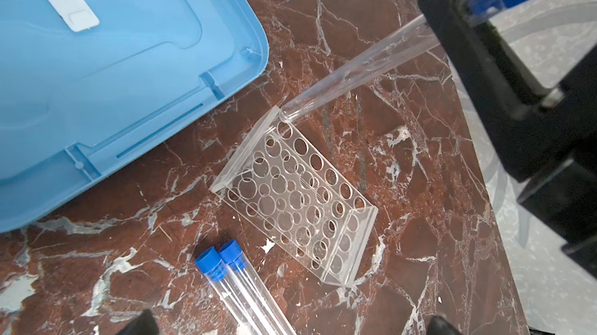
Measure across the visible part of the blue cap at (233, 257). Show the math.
True size ≈ 2.2 cm
Opposite edges: (225, 244), (242, 269)
Size in pixels = √((242 - 225)² + (269 - 244)²) = 30 px
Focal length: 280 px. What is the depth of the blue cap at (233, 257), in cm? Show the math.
Distance from the camera = focal length × true size / size in pixels = 280 × 2.2 / 30 = 20.5 cm
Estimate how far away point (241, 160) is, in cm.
23.4
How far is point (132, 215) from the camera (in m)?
0.188
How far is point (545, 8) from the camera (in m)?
0.418
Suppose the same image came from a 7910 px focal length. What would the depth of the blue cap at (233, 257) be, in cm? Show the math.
Distance from the camera = focal length × true size / size in pixels = 7910 × 2.2 / 30 = 580.1 cm
